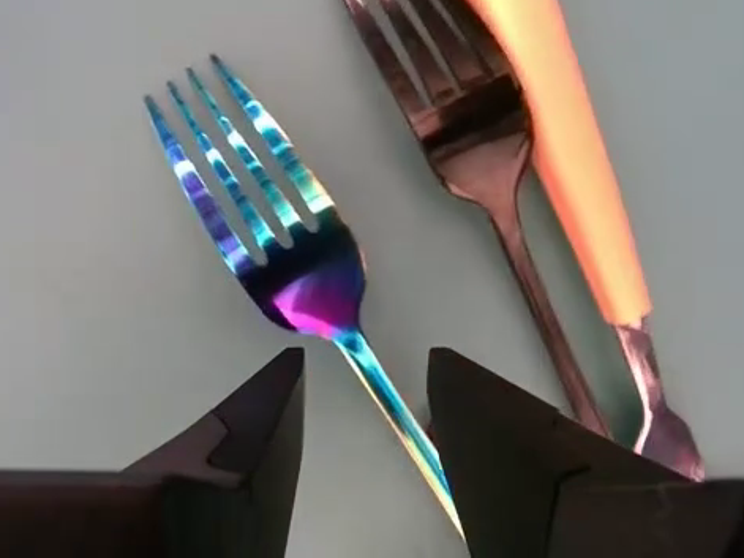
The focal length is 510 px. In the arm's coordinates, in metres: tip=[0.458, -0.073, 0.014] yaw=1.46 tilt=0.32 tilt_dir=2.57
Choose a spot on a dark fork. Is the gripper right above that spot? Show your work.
Dark fork: pixel (468, 120)
Going straight down, the gripper lands at: (358, 360)
Gap right in the picture ≈ 0.023 m
Gap up in the picture ≈ 0.053 m
Picture right, in the arm's axes = (cos(yaw), sin(yaw)) = (cos(1.46), sin(1.46)) = (0.111, 0.994)
Picture up, in the arm's axes = (-sin(yaw), cos(yaw)) = (-0.994, 0.111)
Move = gap right · picture right + gap up · picture up = 0.023 · (0.111, 0.994) + 0.053 · (-0.994, 0.111) = (-0.050, 0.029) m
New position = tip + move = (0.458, -0.073) + (-0.050, 0.029) = (0.408, -0.044) m
Length of the move = √((-0.050)² + 0.029²) = 0.058 m
Lined up (within 0.02 m)? 0.058 ≥ 0.02, so no
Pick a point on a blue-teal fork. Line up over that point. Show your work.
Blue-teal fork: pixel (304, 280)
Going straight down, the gripper lands at: (358, 360)
Gap right in the picture ≈ -0.013 m
Gap up in the picture ≈ 0.020 m
Picture right, in the arm's axes = (cos(yaw), sin(yaw)) = (cos(1.46), sin(1.46)) = (0.111, 0.994)
Picture up, in the arm's axes = (-sin(yaw), cos(yaw)) = (-0.994, 0.111)
Move = gap right · picture right + gap up · picture up = -0.013 · (0.111, 0.994) + 0.020 · (-0.994, 0.111) = (-0.021, -0.011) m
New position = tip + move = (0.458, -0.073) + (-0.021, -0.011) = (0.437, -0.084) m
Length of the move = √((-0.021)² + (-0.011)²) = 0.024 m
Lined up already (within 0.02 m)? 0.024 ≥ 0.02, so no
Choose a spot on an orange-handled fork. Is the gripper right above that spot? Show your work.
Orange-handled fork: pixel (522, 13)
Going straight down, the gripper lands at: (358, 360)
Gap right in the picture ≈ 0.034 m
Gap up in the picture ≈ 0.075 m
Picture right, in the arm's axes = (cos(yaw), sin(yaw)) = (cos(1.46), sin(1.46)) = (0.111, 0.994)
Picture up, in the arm's axes = (-sin(yaw), cos(yaw)) = (-0.994, 0.111)
Move = gap right · picture right + gap up · picture up = 0.034 · (0.111, 0.994) + 0.075 · (-0.994, 0.111) = (-0.071, 0.042) m
New position = tip + move = (0.458, -0.073) + (-0.071, 0.042) = (0.387, -0.031) m
Length of the move = √((-0.071)² + 0.042²) = 0.082 m
Lined up (within 0.02 m)? 0.082 ≥ 0.02, so no
